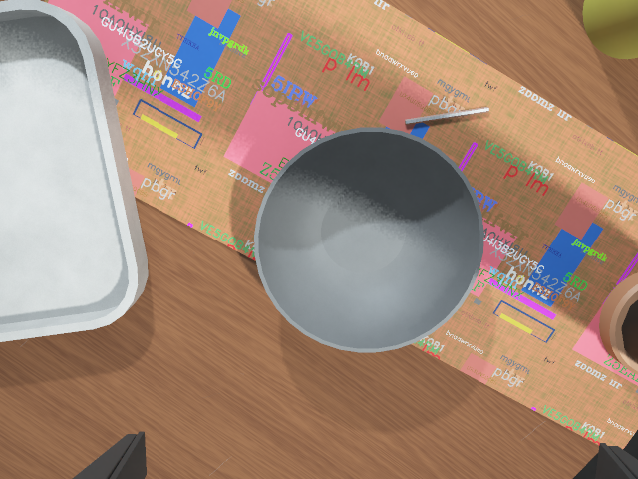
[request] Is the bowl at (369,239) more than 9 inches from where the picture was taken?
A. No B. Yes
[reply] B
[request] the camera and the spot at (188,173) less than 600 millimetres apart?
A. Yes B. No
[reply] A
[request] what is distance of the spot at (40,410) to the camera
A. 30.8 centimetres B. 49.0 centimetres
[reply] B
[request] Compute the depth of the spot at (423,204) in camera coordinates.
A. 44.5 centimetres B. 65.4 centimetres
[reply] A
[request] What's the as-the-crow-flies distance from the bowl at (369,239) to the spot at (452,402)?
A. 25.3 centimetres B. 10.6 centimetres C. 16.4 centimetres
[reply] C
